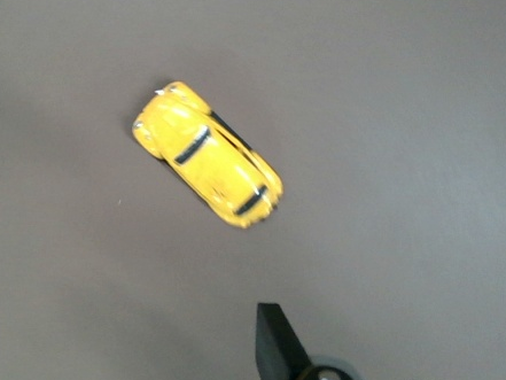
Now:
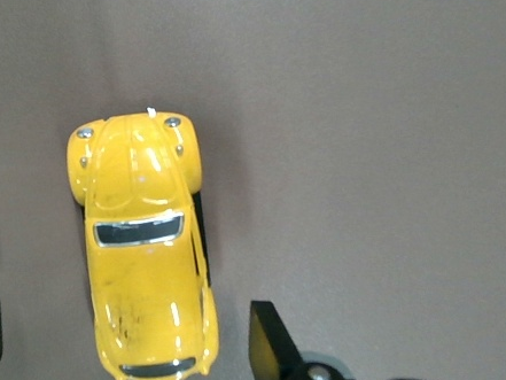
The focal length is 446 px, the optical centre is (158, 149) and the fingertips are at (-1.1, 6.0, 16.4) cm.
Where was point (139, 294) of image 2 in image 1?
[213, 171]
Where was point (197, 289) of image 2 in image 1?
[241, 153]
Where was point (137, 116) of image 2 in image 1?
[154, 98]
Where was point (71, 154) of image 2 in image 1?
[139, 138]
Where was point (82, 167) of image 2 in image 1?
[148, 140]
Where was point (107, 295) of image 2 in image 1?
[202, 184]
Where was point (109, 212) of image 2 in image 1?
[175, 149]
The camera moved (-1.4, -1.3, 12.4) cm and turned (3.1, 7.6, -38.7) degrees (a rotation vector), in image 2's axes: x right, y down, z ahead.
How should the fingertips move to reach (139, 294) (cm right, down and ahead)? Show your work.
Same point in image 1: (213, 171)
Lens distortion: small
Corrected for the turn = (213, 171) rotated by (-3.1, -7.6, 38.7) degrees = (124, 204)
Parallax in y = 204 - 294 = -90 px
Pixels from centre = 204 - 149 = 55 px
Depth = (focal length * move down - pixels from centre * move ahead) / parallax = (446 * (-1.3) - 55 * 12.4) / (-90) = (-579.8 - 682) / (-90) = -1261.8 / (-90) = 14.0 cm
Right of the camera = (x - centre x) * depth / focal length = (139 - 158) * 14.0 / 446 = -0.6 cm
Down from the camera = (y - centre y) * depth / focal length = (294 - 149) * 14.0 / 446 = 4.6 cm
Offset = (right, down, depth) - fingertips = (-0.6, 4.6, 14.0) - (-1.1, 6.0, 16.4) = (0.5, -1.4, -2.4) cm
Would closing now pinch that exact spot? maybe
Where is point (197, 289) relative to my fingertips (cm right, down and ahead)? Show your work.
Same point in image 1: (241, 153)
Lens distortion: small
Corrected for the turn = (241, 153) rotated by (-3.1, -7.6, 38.7) degrees = (157, 207)
Parallax in y = 207 - 289 = -82 px
Pixels from centre = 207 - 149 = 58 px
Depth = (focal length * move down - pixels from centre * move ahead) / parallax = (446 * (-1.3) - 58 * 12.4) / (-82) = (-579.8 - 719.2) / (-82) = -1299 / (-82) = 15.8 cm
Right of the camera = (x - centre x) * depth / focal length = (197 - 158) * 15.8 / 446 = 1.4 cm
Down from the camera = (y - centre y) * depth / focal length = (289 - 149) * 15.8 / 446 = 5.0 cm
Offset = (right, down, depth) - fingertips = (1.4, 5.0, 15.8) - (-1.1, 6.0, 16.4) = (2.5, -1.0, -0.6) cm
Would closing now pinch that exact spot? maybe
